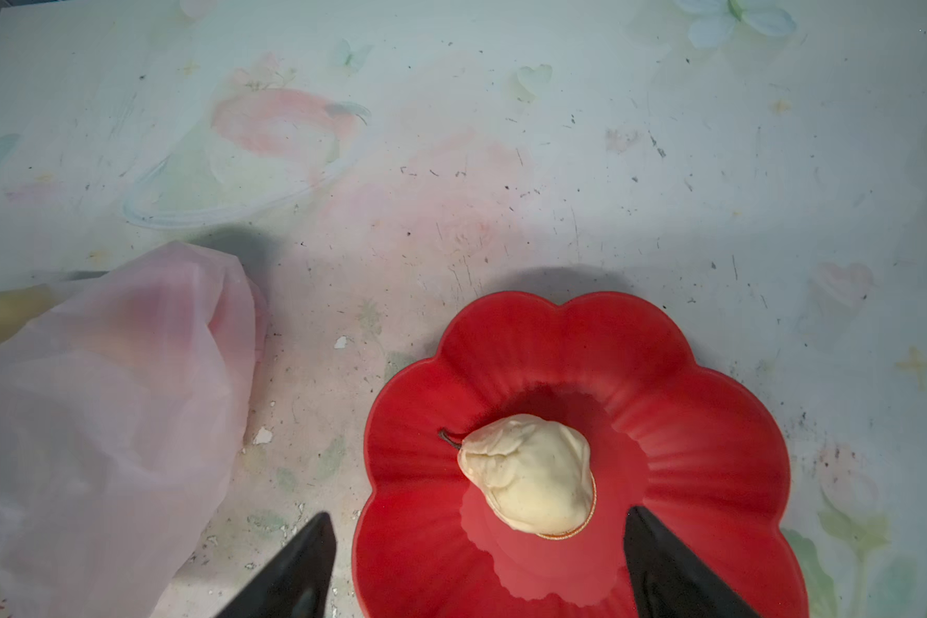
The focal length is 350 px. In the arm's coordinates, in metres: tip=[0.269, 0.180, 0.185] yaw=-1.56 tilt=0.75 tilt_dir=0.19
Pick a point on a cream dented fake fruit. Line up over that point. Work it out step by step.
Cream dented fake fruit: at (524, 458)
Spot straight below the gripper: (504, 475)
Offset right in the image ~ 0.012 m
Offset up in the image ~ 0.008 m
Image right, in the arm's axes = (cos(yaw), sin(yaw)) = (cos(-1.56), sin(-1.56)) = (0.011, -1.000)
Image up, in the arm's axes = (-sin(yaw), cos(yaw)) = (1.000, 0.011)
Move = offset right * image right + offset up * image up = 0.012 * (0.011, -1.000) + 0.008 * (1.000, 0.011) = (0.008, -0.012) m
New position = tip + move = (0.269, 0.180) + (0.008, -0.012) = (0.277, 0.168) m
Distance to move = sqrt(0.008**2 + (-0.012)**2) = 0.014 m
Lined up to begin with (within 0.02 m)? 0.014 < 0.02, so yes
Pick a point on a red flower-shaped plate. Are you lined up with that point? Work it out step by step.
Red flower-shaped plate: at (590, 363)
Spot straight below the gripper: (504, 475)
Offset right in the image ~ 0.060 m
Offset up in the image ~ 0.066 m
Image right, in the arm's axes = (cos(yaw), sin(yaw)) = (cos(-1.56), sin(-1.56)) = (0.011, -1.000)
Image up, in the arm's axes = (-sin(yaw), cos(yaw)) = (1.000, 0.011)
Move = offset right * image right + offset up * image up = 0.060 * (0.011, -1.000) + 0.066 * (1.000, 0.011) = (0.067, -0.059) m
New position = tip + move = (0.269, 0.180) + (0.067, -0.059) = (0.336, 0.121) m
Distance to move = sqrt(0.067**2 + (-0.059)**2) = 0.089 m
Lined up (within 0.02 m)? 0.089 >= 0.02, so no
